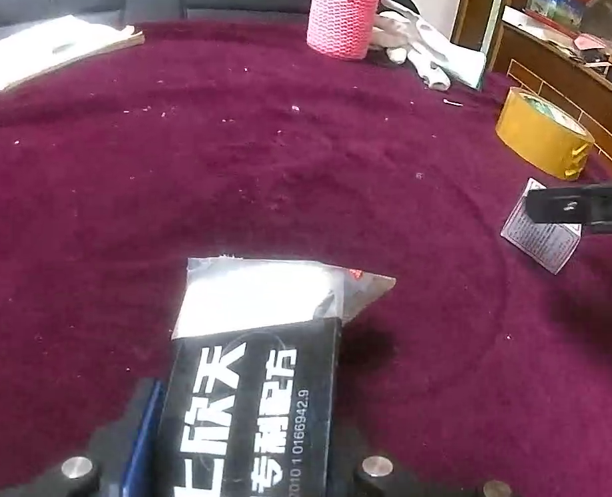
Okay, pixel (416, 22) versus pixel (109, 417): which one's closer to the camera? Pixel (109, 417).
Okay, pixel (490, 53) versus pixel (375, 423): which one's closer to the camera? Pixel (375, 423).
Okay, pixel (505, 207) versus pixel (157, 461): which one's closer to the camera? Pixel (157, 461).
How far off is pixel (17, 14) from whoever took this picture? Use centimetres. Round it. 92 centimetres.
